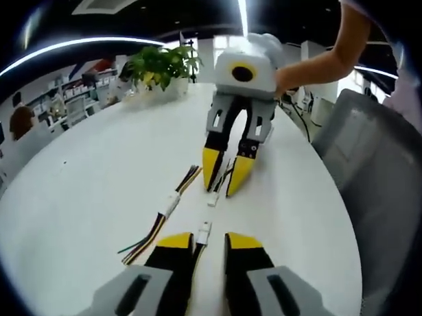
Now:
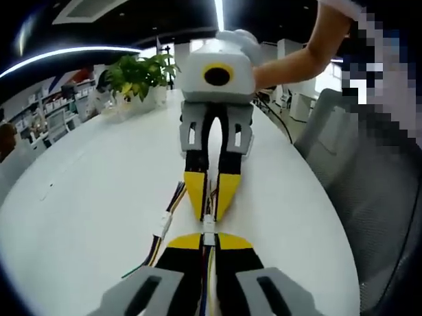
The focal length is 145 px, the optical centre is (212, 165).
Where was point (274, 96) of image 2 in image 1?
[296, 98]
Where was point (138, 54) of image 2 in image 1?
[161, 46]
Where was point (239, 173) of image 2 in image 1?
[254, 157]
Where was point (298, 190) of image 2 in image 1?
[312, 187]
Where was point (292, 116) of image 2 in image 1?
[313, 120]
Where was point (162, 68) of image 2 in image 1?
[184, 60]
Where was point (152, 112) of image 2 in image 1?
[173, 102]
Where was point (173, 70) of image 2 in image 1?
[195, 62]
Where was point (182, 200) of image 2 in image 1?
[193, 182]
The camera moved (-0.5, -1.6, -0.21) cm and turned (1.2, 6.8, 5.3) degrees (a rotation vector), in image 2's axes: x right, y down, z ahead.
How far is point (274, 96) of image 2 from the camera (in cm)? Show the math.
Match in image 1: (296, 98)
Lens distortion: too large to triangulate
Depth by eye: about 394.9 cm
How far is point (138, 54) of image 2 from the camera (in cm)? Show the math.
Match in image 1: (161, 46)
Lens distortion: too large to triangulate
Depth by eye: about 363.2 cm
